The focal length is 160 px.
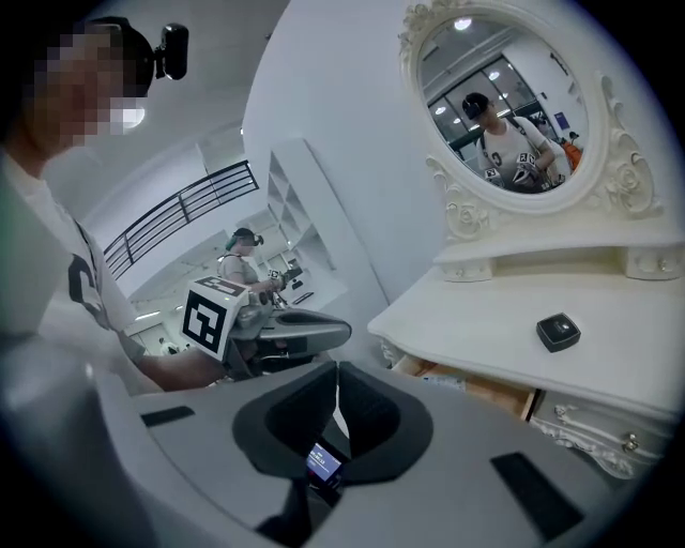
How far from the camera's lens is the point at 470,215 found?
413 mm

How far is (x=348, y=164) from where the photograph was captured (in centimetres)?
80.9

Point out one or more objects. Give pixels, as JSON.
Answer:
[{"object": "compact", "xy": [558, 332]}]

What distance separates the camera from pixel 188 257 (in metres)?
2.44

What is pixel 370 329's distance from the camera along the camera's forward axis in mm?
520

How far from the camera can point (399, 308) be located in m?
0.54

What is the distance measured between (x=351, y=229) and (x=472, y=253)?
32.03 inches

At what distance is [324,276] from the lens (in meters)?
1.72

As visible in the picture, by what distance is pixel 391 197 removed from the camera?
71.2 centimetres

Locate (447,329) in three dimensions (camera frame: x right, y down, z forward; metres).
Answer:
(0.259, 0.116, 0.334)

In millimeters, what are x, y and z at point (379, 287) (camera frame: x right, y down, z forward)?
(304, 54, 1194)

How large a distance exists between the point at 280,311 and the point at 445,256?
54.3 centimetres

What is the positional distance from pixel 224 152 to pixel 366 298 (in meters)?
4.26

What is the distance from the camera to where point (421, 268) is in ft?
2.58

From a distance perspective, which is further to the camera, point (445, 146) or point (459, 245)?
point (459, 245)

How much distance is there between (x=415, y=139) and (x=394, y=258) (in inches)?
24.47

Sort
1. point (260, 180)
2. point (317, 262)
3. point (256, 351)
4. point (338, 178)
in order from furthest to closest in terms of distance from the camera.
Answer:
point (260, 180) > point (317, 262) > point (338, 178) > point (256, 351)

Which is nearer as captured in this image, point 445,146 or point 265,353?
point 265,353
